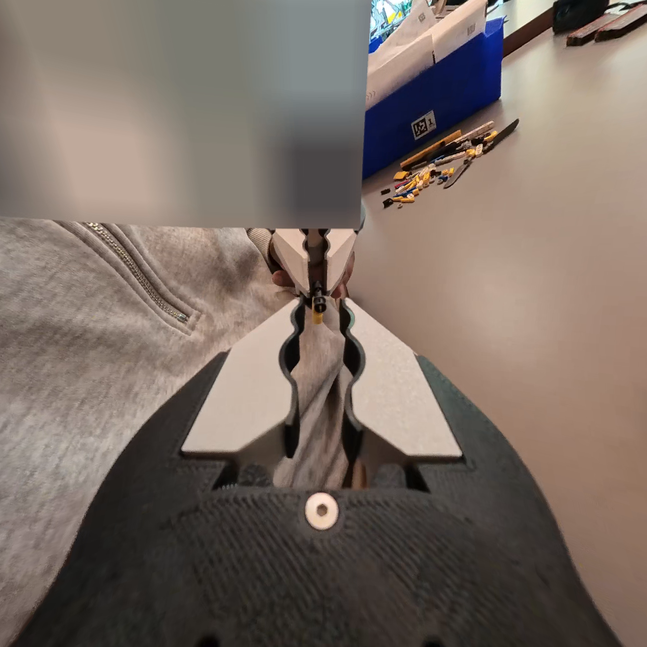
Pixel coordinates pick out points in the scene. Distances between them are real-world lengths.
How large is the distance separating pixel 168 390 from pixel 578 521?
0.224 metres

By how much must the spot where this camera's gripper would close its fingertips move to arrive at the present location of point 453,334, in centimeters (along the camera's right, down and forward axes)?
(10.7, 2.4, 7.0)

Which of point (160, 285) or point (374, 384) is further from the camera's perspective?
point (160, 285)

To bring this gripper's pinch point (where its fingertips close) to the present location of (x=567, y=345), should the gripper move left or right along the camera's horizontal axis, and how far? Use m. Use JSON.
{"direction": "right", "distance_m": 0.157}

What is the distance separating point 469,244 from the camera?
28.1 centimetres

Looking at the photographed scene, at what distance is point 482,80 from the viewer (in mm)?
453

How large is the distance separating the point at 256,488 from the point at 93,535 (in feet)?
0.098

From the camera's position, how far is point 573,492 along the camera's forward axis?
0.434 feet

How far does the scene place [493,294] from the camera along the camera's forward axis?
228mm

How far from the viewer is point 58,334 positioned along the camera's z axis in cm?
13.5

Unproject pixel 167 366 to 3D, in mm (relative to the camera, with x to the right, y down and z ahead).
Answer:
(-102, 28, 178)

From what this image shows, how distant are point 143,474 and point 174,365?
13.6cm

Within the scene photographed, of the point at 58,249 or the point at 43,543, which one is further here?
the point at 58,249

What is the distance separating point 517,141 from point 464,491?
0.470m

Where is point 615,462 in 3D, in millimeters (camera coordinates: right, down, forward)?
(142, 67, 132)

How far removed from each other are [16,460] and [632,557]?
25.2 cm

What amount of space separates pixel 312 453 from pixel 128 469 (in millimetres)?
153

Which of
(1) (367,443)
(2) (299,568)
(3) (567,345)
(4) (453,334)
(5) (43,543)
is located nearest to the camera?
(2) (299,568)

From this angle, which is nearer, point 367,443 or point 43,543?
point 367,443

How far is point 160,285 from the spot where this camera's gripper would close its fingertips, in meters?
0.124

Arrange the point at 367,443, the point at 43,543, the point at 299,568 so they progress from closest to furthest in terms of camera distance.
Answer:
the point at 299,568, the point at 367,443, the point at 43,543

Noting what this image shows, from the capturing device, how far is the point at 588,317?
18.0cm

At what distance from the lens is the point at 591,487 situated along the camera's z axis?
131mm

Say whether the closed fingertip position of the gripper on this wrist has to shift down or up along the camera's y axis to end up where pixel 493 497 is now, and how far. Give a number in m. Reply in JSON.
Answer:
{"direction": "down", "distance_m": 0.050}

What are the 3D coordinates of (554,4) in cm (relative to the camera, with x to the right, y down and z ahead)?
(43.6, -60.0, 51.1)

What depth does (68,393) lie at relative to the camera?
0.132 meters

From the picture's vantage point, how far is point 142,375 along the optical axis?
0.536 ft
